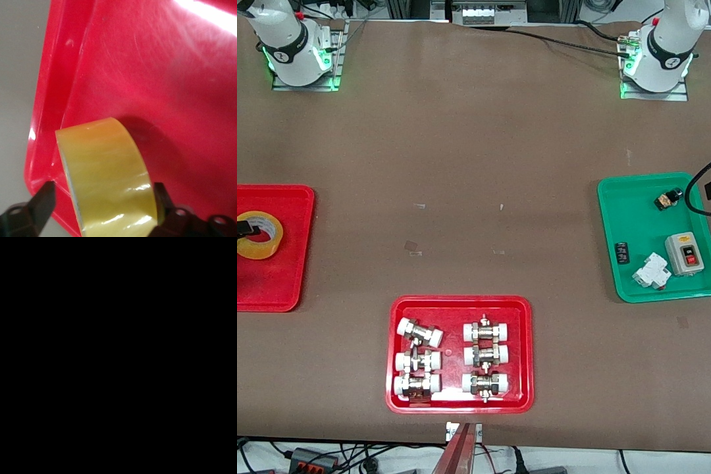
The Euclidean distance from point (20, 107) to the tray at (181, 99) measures 232 mm.
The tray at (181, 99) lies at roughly 163 mm from the camera.
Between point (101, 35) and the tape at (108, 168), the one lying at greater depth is point (101, 35).
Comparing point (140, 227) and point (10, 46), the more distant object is point (10, 46).
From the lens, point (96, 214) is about 127 mm away.
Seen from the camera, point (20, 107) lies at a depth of 281 mm.
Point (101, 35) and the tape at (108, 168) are 123 mm apart.
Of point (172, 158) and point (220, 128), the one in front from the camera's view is point (220, 128).
